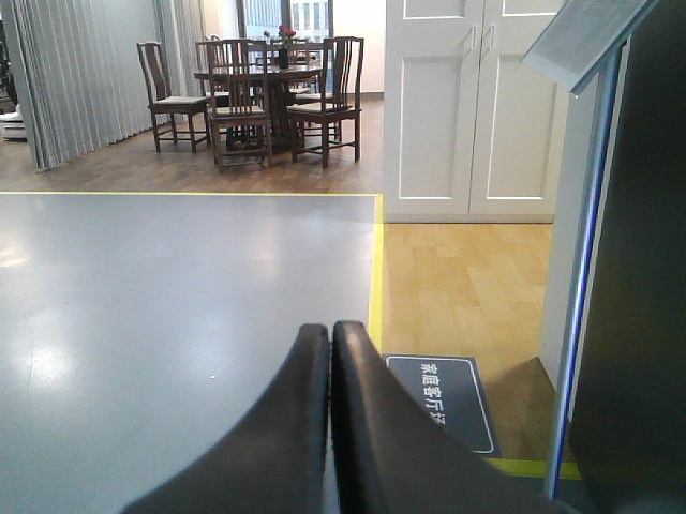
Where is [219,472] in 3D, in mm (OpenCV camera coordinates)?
(-14, 29, 66)

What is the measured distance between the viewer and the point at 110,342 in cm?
193.4

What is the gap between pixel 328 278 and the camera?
2.335m

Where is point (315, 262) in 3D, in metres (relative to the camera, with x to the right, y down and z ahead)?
(-0.071, 0.125, 2.492)

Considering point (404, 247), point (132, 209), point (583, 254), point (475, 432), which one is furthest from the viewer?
point (132, 209)

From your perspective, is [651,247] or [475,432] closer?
[651,247]

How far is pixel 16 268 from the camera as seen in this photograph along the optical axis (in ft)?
8.550

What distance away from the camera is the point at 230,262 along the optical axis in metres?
2.531

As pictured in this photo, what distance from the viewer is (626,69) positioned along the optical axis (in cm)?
100.5

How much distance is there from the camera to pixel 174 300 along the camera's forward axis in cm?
221.1

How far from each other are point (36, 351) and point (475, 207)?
2.184 meters

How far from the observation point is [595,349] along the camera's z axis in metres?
1.174

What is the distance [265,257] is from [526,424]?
4.810 ft

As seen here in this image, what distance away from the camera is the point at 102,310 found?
216.9 centimetres

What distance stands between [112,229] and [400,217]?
5.396ft

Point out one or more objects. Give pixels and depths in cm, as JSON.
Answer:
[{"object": "slim silver metal pole", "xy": [578, 289], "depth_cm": 77.8}, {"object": "glossy grey floor", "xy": [161, 321], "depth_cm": 205.2}]

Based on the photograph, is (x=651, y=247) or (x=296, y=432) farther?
(x=651, y=247)

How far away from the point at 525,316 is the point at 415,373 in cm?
56.3
